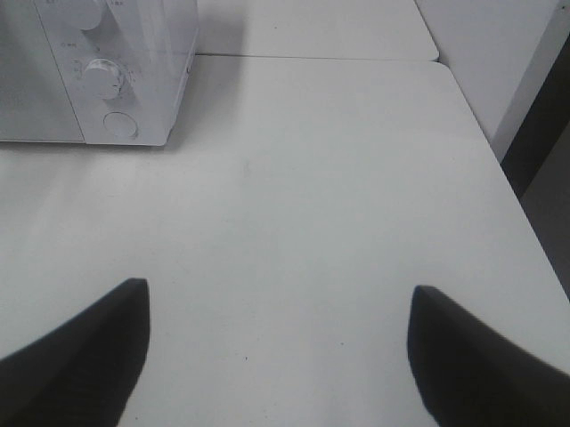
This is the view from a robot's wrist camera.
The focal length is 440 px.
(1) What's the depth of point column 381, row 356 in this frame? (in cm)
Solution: 36.6
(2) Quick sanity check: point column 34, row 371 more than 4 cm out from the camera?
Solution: yes
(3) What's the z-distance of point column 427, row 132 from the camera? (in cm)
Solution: 57.3
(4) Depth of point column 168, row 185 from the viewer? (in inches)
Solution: 19.5
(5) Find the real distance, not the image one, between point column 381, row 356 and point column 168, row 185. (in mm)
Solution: 284
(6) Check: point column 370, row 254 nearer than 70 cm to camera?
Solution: yes
